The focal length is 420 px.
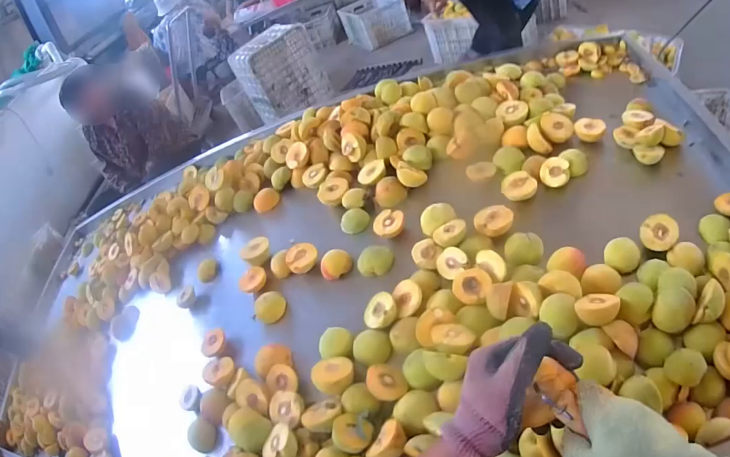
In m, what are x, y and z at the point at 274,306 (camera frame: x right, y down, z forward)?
(-0.167, 0.136, 0.734)

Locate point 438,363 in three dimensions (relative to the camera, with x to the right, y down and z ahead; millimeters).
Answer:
(86, 165, 486)

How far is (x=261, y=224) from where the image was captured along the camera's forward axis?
998 mm

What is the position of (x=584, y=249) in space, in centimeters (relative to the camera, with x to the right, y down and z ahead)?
(36.8, 3.2, 63.5)

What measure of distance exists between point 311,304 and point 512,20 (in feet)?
4.058

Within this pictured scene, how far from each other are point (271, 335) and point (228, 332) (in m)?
0.130

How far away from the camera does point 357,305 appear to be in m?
0.737

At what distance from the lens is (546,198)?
705 mm

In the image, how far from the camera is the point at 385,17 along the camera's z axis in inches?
102.36

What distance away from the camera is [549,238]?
2.216 feet

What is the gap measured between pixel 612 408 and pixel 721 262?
1.162 feet

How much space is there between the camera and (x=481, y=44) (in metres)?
1.504

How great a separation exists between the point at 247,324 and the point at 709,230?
0.834 m

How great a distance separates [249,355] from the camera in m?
0.719

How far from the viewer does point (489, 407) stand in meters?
0.288

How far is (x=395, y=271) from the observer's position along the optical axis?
0.755 metres
